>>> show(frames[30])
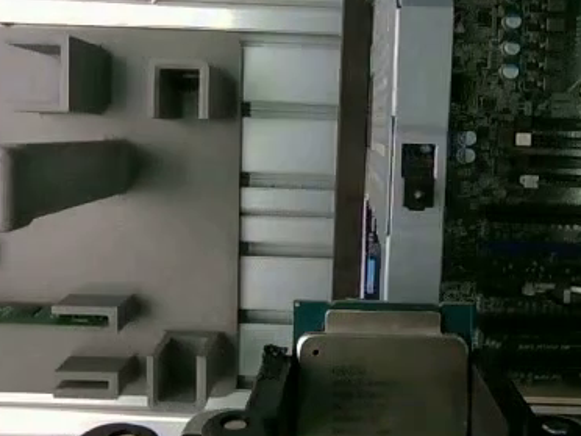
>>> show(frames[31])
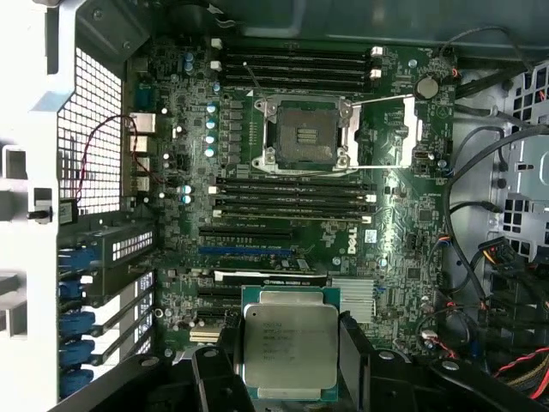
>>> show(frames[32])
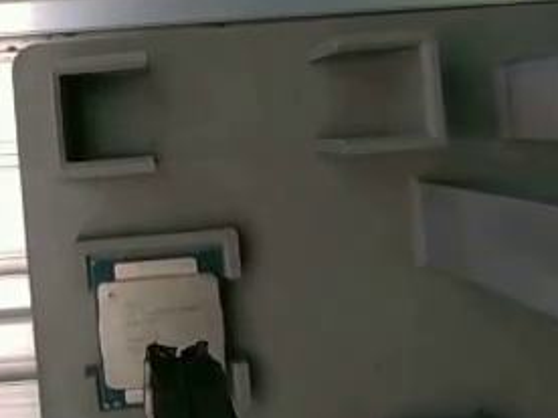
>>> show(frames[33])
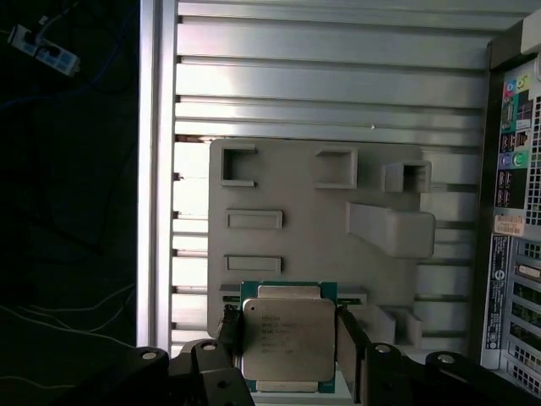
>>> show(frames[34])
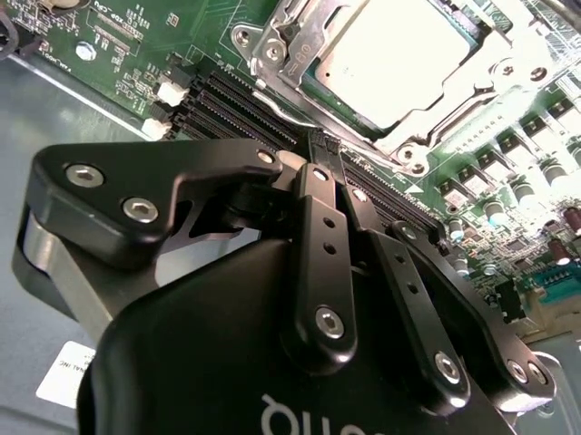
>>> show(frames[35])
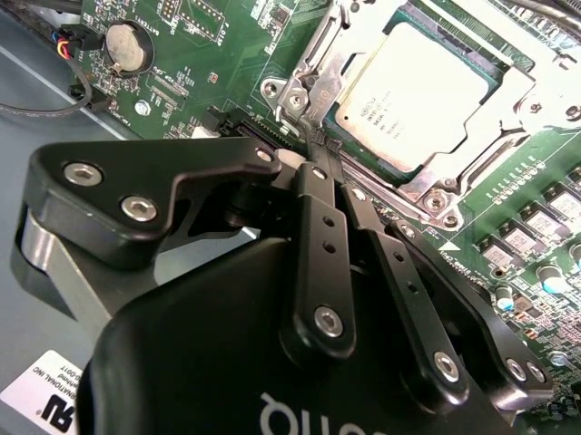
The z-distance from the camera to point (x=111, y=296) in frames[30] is 0.363 m.
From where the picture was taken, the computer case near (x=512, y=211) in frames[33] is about 0.307 m away.
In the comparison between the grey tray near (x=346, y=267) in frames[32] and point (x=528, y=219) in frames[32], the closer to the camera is point (x=528, y=219) in frames[32].
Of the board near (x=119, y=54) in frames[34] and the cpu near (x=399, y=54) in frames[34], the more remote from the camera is the board.
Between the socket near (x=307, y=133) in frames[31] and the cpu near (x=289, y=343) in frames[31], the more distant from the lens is the socket.
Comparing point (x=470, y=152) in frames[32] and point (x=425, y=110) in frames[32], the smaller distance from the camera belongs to point (x=425, y=110) in frames[32].
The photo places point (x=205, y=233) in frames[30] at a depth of 0.356 m.
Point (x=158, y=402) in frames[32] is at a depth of 0.140 m.
